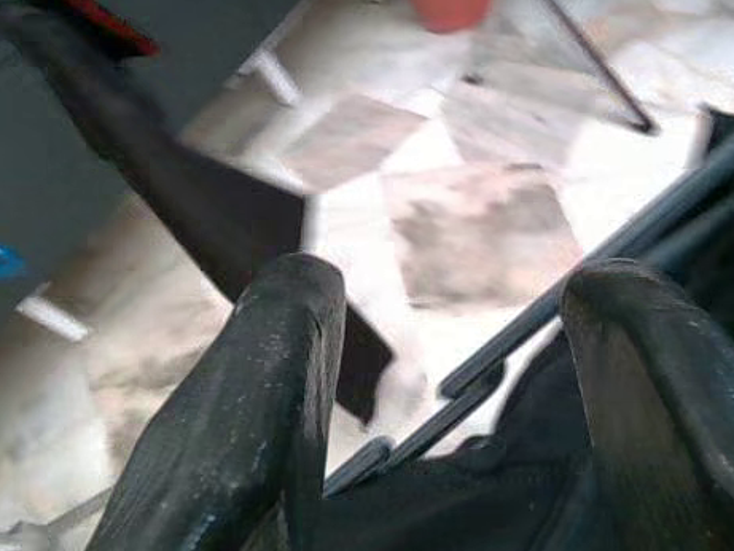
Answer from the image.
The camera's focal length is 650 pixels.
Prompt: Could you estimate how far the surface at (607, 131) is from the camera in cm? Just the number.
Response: 111.4

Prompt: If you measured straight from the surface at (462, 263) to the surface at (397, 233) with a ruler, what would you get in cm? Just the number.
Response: 14.7

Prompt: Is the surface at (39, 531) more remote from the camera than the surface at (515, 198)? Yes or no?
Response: No.

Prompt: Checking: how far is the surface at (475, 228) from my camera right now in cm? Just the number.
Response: 112.6

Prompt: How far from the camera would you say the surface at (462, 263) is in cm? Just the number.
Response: 110.3

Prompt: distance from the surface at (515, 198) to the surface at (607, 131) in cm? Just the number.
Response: 20.7

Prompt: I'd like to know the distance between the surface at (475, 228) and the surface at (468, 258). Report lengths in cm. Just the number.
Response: 6.1

